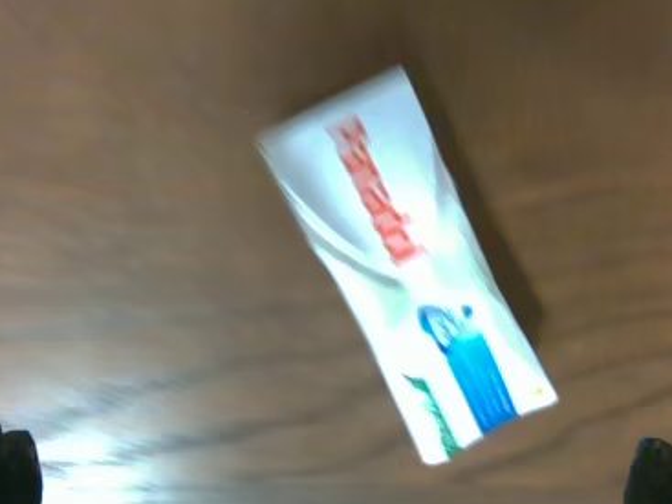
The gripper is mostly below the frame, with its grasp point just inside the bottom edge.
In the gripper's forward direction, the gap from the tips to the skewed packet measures 9.9cm.
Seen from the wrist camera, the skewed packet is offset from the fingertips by 2.3cm right.
